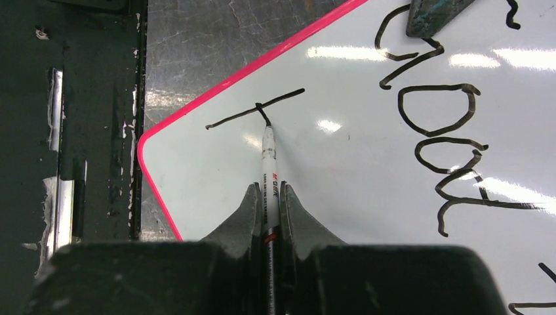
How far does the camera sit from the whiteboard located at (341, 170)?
Estimated at 17.5 cm.
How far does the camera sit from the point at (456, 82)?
Estimated at 14.0 cm.
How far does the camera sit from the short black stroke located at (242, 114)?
Estimated at 19.3 cm.
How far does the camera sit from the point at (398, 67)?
Estimated at 14.8 cm.
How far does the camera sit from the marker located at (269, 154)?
Estimated at 16.2 cm.
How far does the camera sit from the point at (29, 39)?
Estimated at 24.2 cm.
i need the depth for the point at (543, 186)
Depth: 13.7 cm.
